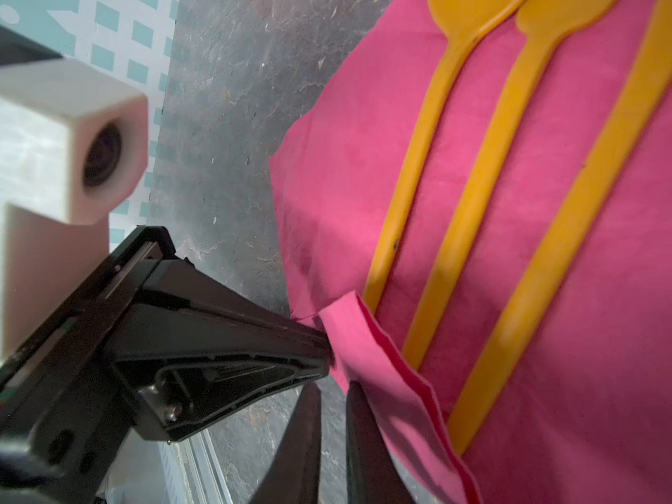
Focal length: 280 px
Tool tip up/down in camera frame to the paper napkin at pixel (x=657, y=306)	Up.
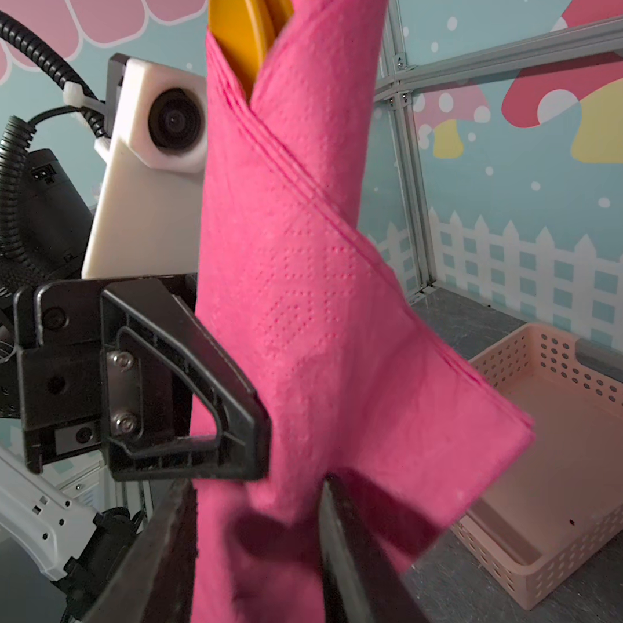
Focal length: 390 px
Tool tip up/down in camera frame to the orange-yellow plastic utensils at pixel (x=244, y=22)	Up.
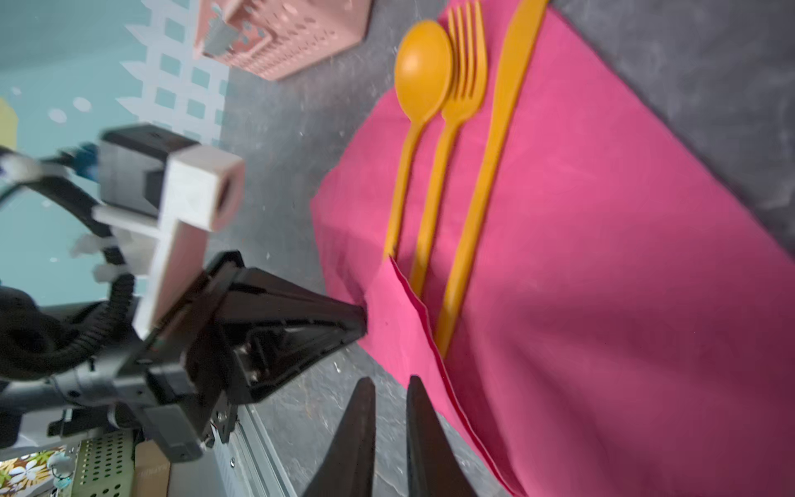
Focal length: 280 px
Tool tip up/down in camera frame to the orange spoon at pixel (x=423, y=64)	Up.
